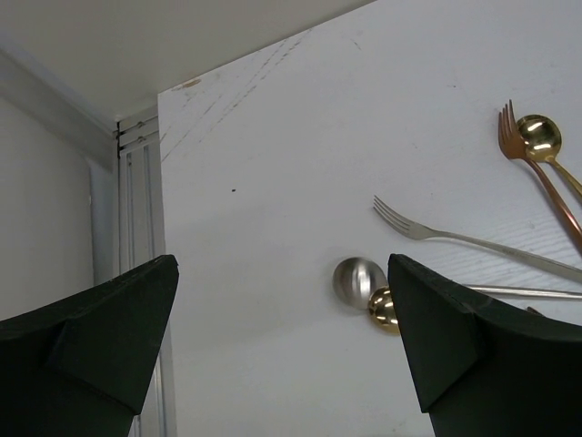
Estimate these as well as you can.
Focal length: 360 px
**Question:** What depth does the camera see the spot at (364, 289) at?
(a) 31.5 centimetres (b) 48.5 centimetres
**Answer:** a

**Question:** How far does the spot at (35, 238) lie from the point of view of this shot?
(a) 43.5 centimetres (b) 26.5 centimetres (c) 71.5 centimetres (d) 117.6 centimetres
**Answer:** a

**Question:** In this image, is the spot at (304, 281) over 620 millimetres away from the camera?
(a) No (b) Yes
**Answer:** a

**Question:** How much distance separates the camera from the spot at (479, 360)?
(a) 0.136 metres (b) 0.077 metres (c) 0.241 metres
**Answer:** b

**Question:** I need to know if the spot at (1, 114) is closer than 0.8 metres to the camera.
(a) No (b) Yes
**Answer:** b

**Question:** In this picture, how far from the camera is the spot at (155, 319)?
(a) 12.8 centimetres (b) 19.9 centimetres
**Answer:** a

